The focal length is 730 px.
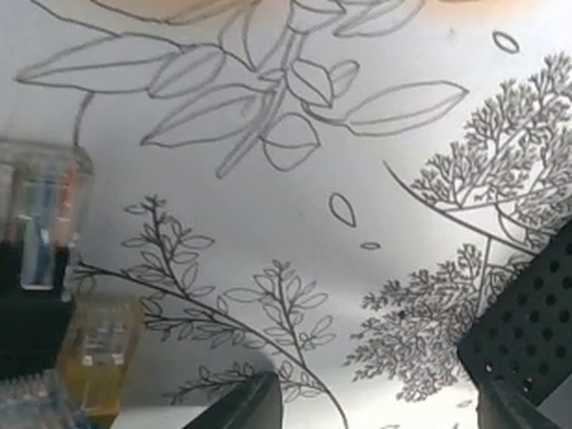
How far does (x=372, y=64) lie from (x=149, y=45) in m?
0.031

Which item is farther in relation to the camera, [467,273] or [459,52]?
[467,273]

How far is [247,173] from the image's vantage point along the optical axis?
0.372ft

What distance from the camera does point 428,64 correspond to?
11.0 centimetres

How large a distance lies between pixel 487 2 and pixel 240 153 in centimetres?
4.2

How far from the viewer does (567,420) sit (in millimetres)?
147

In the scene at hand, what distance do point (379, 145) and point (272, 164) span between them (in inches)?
0.70

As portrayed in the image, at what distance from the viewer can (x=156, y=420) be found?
144mm

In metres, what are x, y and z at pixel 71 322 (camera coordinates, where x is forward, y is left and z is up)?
(0.118, 0.033, -0.017)

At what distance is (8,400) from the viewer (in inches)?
4.29

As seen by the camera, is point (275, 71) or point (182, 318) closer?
point (275, 71)

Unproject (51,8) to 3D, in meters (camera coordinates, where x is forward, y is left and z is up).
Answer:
(0.091, 0.027, 0.023)

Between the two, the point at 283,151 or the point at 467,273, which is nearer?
the point at 283,151

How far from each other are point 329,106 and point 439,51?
0.018 meters

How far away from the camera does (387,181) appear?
0.123 meters

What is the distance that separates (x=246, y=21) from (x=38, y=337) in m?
0.054

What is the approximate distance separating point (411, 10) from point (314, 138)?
23 millimetres

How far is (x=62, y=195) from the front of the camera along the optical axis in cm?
10.5

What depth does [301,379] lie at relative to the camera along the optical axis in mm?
151

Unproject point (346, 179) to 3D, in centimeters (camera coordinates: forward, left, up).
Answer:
(12.0, -1.0, 0.6)

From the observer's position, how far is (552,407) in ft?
0.464
